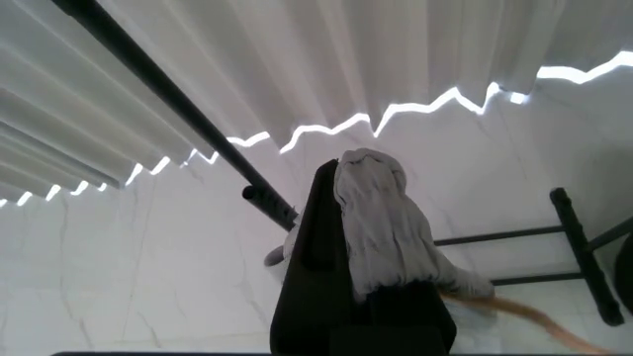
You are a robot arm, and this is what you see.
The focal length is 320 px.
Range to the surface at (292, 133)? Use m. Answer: 1.45
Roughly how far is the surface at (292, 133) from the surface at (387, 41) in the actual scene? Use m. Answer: 0.58
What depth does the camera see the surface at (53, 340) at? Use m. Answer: 1.39
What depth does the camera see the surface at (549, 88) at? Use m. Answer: 1.21
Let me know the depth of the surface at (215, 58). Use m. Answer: 1.03
